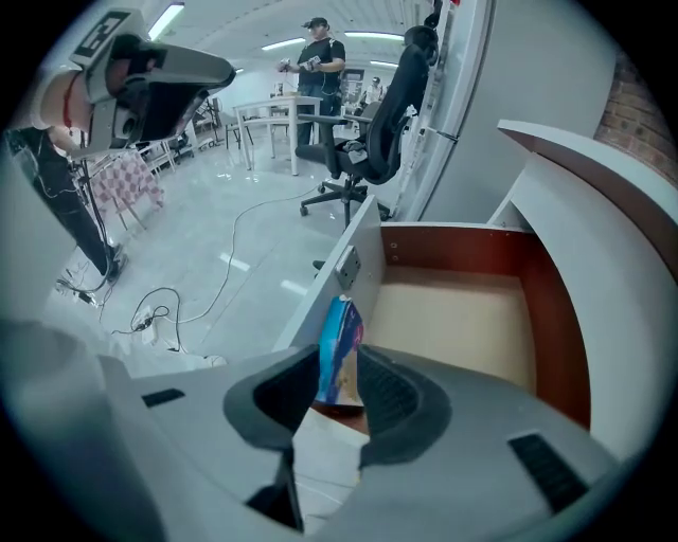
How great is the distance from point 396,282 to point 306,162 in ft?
6.93

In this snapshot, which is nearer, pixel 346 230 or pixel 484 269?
pixel 346 230

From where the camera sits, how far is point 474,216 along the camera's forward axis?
48.9cm

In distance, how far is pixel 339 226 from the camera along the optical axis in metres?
1.06

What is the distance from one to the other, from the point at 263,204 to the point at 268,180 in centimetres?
49.2

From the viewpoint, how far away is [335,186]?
1193 millimetres

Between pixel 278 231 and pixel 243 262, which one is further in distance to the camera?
pixel 278 231

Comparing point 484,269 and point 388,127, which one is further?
point 388,127

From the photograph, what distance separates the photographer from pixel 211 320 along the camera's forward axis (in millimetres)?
614

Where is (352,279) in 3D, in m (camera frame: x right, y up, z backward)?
(0.017, -0.013, -0.180)

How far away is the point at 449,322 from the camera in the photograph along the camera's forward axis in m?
0.21

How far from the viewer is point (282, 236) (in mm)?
963

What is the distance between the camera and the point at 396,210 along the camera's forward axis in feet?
3.52

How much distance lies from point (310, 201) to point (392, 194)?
819mm

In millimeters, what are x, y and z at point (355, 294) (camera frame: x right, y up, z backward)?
(22, -32, -196)

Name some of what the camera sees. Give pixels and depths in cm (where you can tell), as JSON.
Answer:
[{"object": "small blue packet", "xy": [340, 356]}, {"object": "open drawer", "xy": [455, 317], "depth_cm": 21.1}]

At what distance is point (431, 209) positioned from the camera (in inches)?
21.51

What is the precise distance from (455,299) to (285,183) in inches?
64.02
